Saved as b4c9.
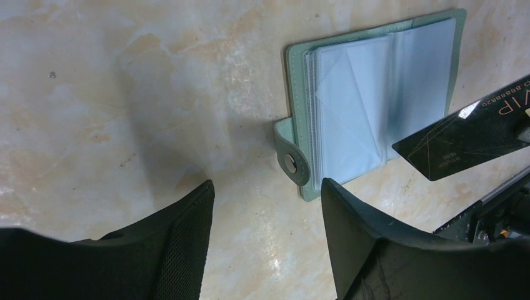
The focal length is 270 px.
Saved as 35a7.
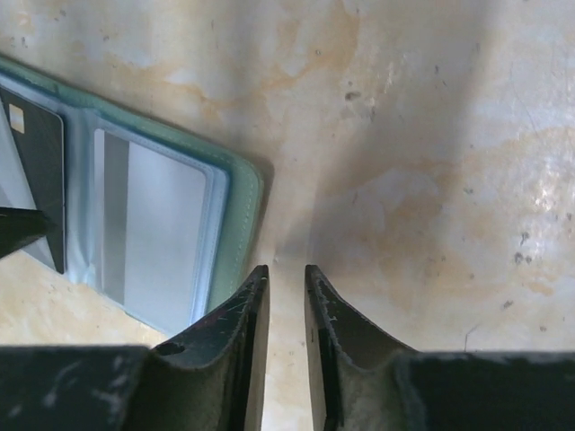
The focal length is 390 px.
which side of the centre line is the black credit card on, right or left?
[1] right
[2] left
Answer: 2
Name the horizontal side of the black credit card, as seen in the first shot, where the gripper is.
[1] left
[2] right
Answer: 1
